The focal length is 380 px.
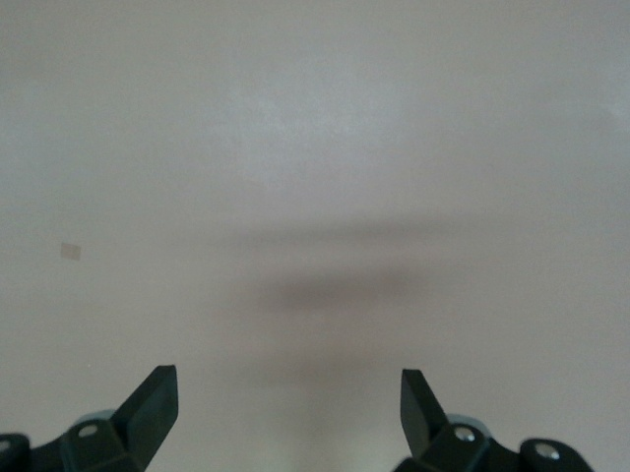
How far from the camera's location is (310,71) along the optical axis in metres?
0.541

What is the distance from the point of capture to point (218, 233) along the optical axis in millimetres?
583

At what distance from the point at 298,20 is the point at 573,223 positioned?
0.506 m

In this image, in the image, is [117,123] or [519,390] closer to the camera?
[117,123]

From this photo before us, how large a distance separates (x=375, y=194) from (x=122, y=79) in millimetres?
404

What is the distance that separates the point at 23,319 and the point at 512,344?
0.792 metres

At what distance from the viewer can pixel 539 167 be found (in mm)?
562

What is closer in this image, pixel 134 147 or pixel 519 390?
pixel 134 147

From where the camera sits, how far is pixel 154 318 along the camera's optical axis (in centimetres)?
60.9

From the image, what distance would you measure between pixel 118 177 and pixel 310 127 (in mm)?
298

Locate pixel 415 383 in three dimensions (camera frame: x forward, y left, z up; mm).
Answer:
(132, -34, -51)

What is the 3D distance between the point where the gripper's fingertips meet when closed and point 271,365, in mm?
485

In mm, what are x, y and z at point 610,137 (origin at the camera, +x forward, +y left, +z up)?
(553, -430, 147)

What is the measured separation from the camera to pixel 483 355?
0.613 metres

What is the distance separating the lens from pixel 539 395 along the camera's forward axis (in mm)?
623

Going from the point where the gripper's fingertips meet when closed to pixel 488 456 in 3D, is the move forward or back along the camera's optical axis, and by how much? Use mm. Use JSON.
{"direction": "back", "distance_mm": 65}

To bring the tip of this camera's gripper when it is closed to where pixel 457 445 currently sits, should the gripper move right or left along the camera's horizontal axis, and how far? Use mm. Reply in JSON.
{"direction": "right", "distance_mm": 47}

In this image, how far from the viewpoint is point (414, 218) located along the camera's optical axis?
0.577m

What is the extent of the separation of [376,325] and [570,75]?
18.28 inches

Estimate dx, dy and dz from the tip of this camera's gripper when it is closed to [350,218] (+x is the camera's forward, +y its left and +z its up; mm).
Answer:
(414, -61, 88)

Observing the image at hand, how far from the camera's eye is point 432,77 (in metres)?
0.541

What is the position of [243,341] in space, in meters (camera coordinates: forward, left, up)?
(0.614, 0.119, -0.168)

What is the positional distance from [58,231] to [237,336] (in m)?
0.323

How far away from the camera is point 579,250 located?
583mm

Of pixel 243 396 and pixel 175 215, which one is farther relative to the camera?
pixel 243 396
